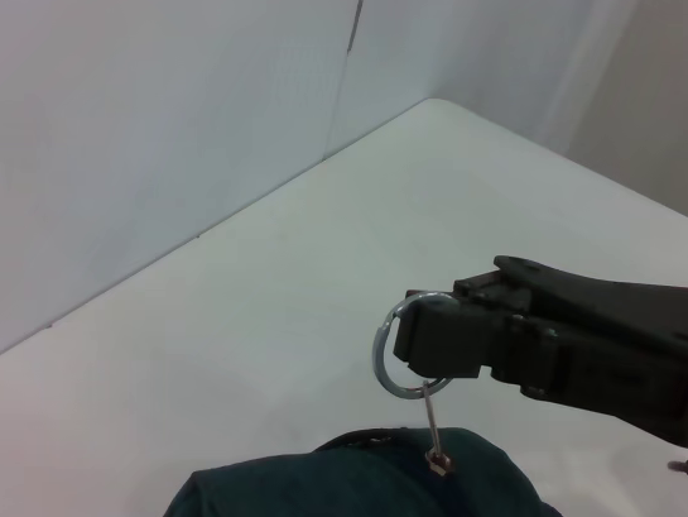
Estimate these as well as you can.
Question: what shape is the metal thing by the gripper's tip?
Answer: a round ring

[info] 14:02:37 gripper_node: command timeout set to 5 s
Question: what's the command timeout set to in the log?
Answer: the command timeout is set to 5 s.

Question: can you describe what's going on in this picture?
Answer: a black gripper reaches in from the right, with a metal ring at its tip. the ring is attached to something on a dark green fabric item at the bottom of the view. behind them is a plain white surface with pale walls or panels around it.

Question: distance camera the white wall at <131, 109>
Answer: 425mm.

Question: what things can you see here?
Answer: there's a black gripper, a silver ring, a dark green fabric item, a white surface and some pale walls or panels.

